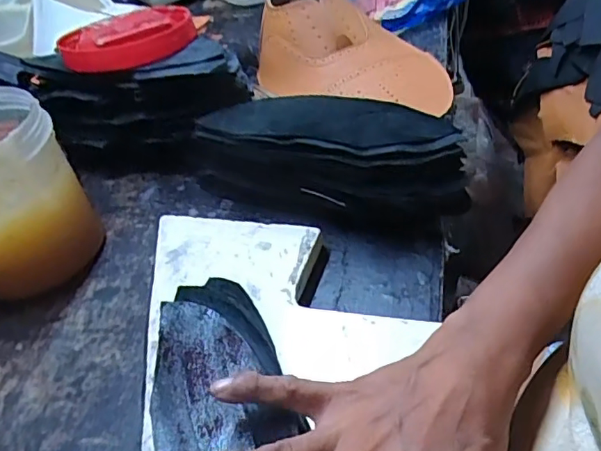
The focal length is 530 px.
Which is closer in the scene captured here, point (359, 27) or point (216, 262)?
point (216, 262)

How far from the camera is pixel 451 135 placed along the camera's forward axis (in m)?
0.41

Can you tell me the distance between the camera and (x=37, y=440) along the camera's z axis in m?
0.37

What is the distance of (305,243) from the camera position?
0.42 meters

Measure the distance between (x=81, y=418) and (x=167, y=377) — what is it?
9.2 cm

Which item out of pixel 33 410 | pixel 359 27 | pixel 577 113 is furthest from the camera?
pixel 577 113

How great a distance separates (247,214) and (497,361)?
0.949 feet

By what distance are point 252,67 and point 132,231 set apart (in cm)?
28.7

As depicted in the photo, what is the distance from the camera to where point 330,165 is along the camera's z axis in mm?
416

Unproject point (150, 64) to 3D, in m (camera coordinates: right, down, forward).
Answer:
(-0.128, -0.143, 0.496)

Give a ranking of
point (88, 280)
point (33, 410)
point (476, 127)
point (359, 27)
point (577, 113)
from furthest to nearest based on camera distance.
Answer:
point (476, 127) > point (577, 113) > point (359, 27) > point (88, 280) > point (33, 410)

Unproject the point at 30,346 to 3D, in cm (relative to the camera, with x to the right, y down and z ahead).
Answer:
(-19.4, 8.9, 43.3)

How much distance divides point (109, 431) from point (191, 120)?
27.5cm

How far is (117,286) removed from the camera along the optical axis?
0.46m

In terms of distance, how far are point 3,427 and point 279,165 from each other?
25.7cm

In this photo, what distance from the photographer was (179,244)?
0.45 meters

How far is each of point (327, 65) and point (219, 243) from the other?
272mm

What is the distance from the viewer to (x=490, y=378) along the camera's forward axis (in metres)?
0.25

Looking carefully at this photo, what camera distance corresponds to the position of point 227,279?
403mm

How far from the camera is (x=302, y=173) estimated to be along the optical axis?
434mm

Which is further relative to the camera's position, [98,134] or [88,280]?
[98,134]

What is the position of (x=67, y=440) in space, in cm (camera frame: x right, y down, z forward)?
(-14.3, 13.6, 36.7)
